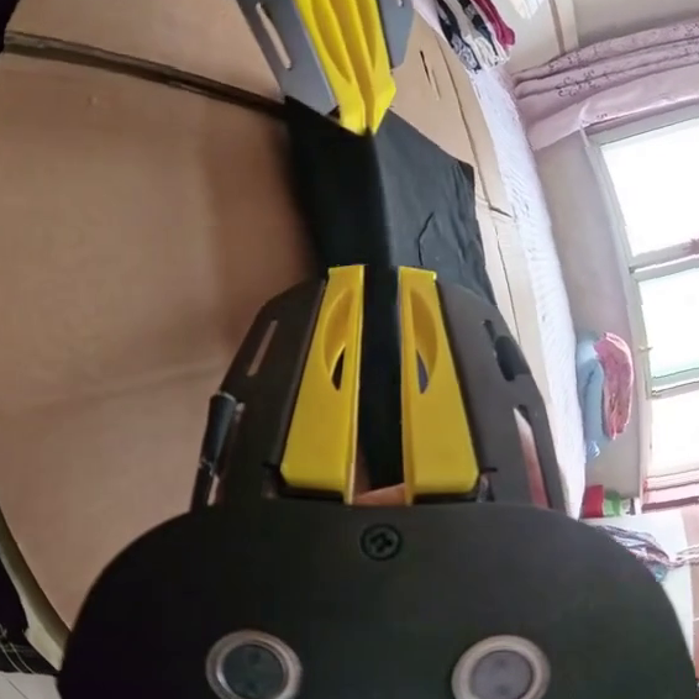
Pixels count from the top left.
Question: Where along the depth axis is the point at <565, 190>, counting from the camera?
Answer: 3.231 m

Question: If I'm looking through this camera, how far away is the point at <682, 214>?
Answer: 2.752 m

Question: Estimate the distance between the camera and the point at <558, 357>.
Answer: 2.104 m

